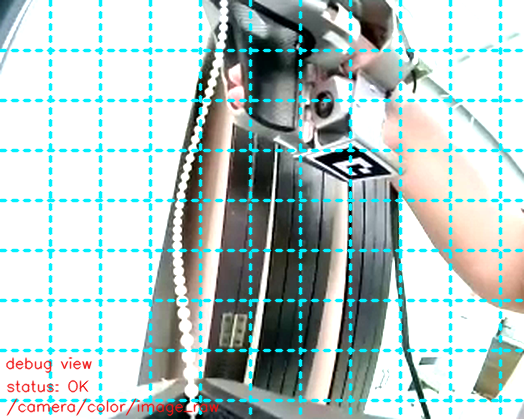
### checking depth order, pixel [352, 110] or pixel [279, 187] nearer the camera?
pixel [352, 110]

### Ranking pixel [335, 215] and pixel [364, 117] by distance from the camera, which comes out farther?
pixel [335, 215]

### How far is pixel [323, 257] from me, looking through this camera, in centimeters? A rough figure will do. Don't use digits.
fifty-one centimetres

